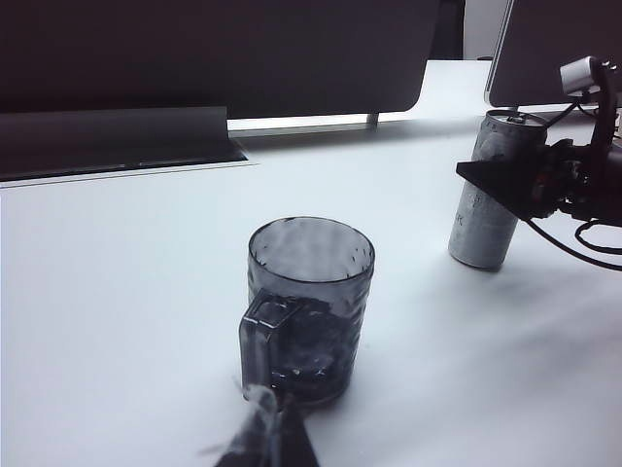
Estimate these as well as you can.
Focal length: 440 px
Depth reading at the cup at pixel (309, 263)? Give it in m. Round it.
0.31 m
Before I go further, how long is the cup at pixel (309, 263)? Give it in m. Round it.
0.11 m
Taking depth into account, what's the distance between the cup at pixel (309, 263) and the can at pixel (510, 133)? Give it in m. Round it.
0.21 m
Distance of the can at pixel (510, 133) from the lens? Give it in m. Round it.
0.37 m
